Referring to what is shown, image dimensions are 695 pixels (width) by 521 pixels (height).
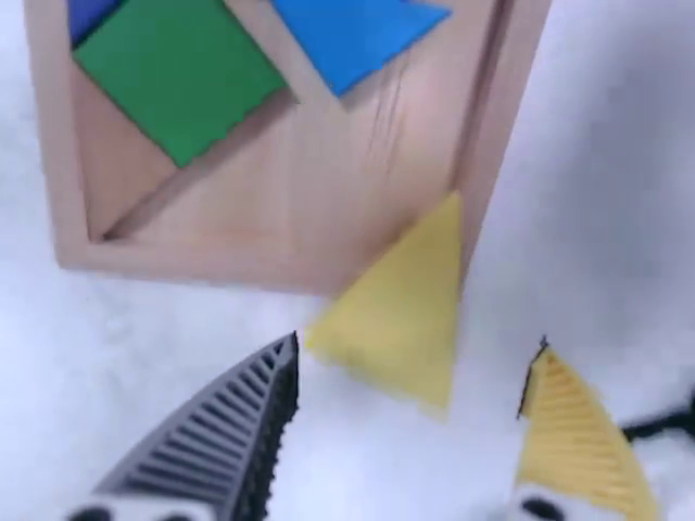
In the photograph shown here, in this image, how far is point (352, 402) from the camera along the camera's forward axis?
0.613 ft

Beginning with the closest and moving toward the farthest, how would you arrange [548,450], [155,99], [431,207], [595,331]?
[548,450], [155,99], [431,207], [595,331]

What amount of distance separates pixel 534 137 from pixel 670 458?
0.517 ft

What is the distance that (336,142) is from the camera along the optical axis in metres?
0.139

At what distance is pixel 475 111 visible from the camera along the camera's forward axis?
0.442 ft

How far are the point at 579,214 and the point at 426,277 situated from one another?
51 mm

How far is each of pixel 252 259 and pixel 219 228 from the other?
0.046 feet

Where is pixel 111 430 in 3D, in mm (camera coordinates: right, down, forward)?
(-91, 65, 191)

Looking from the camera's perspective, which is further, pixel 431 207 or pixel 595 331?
pixel 595 331

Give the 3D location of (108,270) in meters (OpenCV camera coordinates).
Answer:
(-0.076, 0.003, 0.156)

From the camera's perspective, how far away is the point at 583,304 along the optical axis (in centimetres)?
16.8

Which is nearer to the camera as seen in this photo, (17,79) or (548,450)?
(548,450)

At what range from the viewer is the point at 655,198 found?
150 mm

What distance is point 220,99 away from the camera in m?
0.125

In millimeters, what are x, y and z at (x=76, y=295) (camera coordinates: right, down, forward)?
(-89, 11, 163)

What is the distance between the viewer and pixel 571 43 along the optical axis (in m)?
0.128

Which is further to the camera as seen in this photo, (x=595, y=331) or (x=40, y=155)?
(x=595, y=331)

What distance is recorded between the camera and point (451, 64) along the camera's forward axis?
12.9cm

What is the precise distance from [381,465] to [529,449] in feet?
0.412

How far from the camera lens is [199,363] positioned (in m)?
0.176

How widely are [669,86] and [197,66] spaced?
0.126 m

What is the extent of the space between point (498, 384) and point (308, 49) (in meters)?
0.134

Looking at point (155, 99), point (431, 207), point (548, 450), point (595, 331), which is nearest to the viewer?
point (548, 450)
